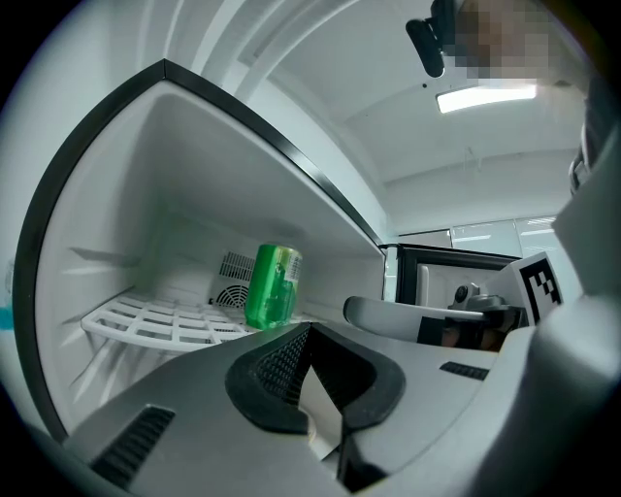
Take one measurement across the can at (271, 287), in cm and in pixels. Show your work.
True size ≈ 6.1 cm
Edges: (250, 283), (296, 292)
Apparent size = √((296 − 250)² + (292 − 283)²) = 47 px
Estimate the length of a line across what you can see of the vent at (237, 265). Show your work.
True size ≈ 4.8 cm
Edges: (234, 278), (240, 254)
Apparent size = √((240 − 234)² + (278 − 254)²) = 25 px
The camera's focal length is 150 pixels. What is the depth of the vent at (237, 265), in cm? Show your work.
Depth = focal length × true size ÷ apparent size = 150 × 4.8 ÷ 25 = 28.8 cm
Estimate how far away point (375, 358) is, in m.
0.055
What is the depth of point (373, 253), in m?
0.267
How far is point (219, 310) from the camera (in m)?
0.210
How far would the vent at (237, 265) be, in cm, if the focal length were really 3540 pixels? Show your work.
Depth = focal length × true size ÷ apparent size = 3540 × 4.8 ÷ 25 = 679.7 cm
